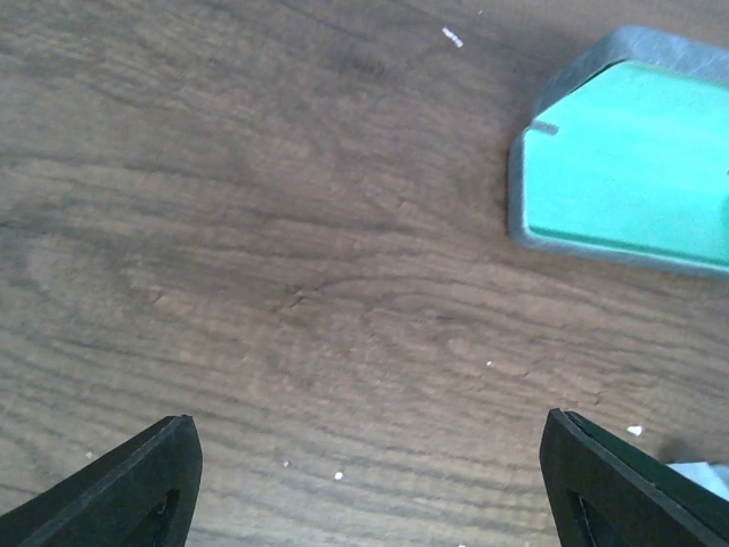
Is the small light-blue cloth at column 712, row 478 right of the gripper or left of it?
right

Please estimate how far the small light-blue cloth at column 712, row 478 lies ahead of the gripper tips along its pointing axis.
approx. 10 cm

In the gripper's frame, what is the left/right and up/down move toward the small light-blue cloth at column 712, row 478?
right: 18 cm and down: 13 cm

